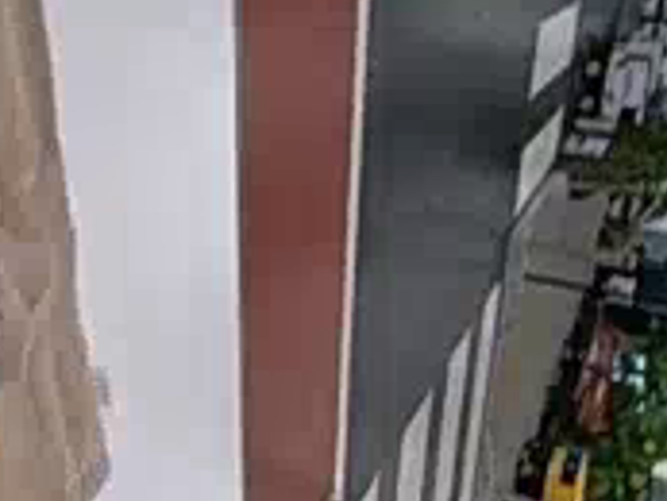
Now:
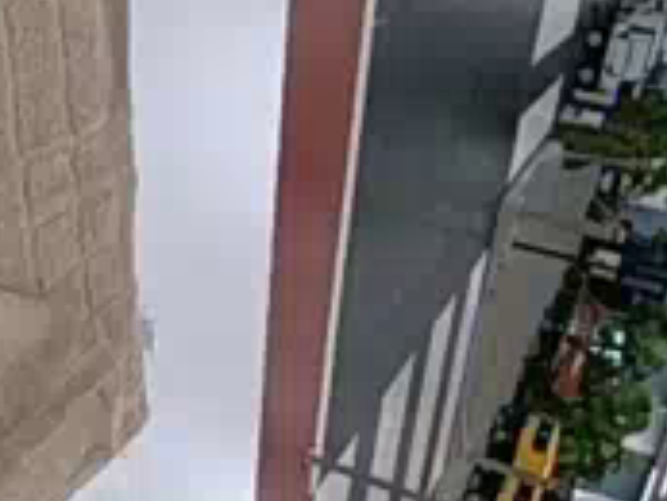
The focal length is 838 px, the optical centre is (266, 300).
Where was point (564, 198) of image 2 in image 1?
[573, 228]
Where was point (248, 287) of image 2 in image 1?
[214, 336]
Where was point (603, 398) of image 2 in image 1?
[629, 427]
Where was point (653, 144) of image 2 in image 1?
[659, 168]
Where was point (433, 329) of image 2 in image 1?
[450, 365]
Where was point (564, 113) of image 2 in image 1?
[567, 143]
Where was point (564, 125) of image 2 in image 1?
[568, 155]
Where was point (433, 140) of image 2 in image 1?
[435, 178]
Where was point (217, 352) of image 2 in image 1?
[185, 405]
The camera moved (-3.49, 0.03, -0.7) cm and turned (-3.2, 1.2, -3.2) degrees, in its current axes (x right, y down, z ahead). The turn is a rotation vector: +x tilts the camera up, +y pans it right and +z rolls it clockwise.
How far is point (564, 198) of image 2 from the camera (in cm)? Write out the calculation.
In image 1: (573, 228)
Lens distortion: small
Without the rotation = (573, 228) rotated by (3.2, -1.2, 3.2) degrees = (560, 198)
Parallax in x = 560 - 564 = -4 px, too small to triangulate
Estimated depth ≈ 900.9 cm
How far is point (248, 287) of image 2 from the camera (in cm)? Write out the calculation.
In image 1: (214, 336)
Lens distortion: small
Without the rotation = (214, 336) rotated by (3.2, -1.2, 3.2) degrees = (196, 286)
Parallax in x = 196 - 248 = -52 px
Pixels from centre = 196 - 266 = -70 px
Depth = (focal length * move right - pixels from centre * move ahead) / parallax = (838 * (-3.49) - (-70) * (-0.7)) / (-52) = (-2924.62 - 49) / (-52) = -2973.62 / (-52) = 57.2 cm
